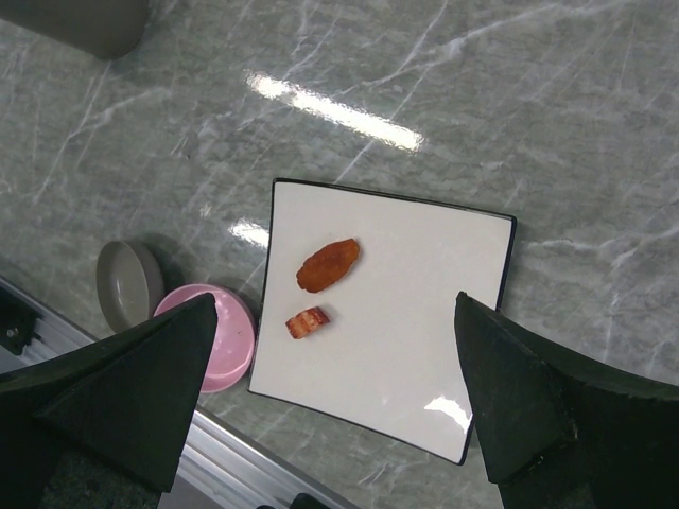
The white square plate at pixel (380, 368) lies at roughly 38 cm from the camera.
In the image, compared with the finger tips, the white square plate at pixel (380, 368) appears lower.
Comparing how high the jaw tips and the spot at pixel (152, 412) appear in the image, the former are higher.
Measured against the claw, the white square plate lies right.
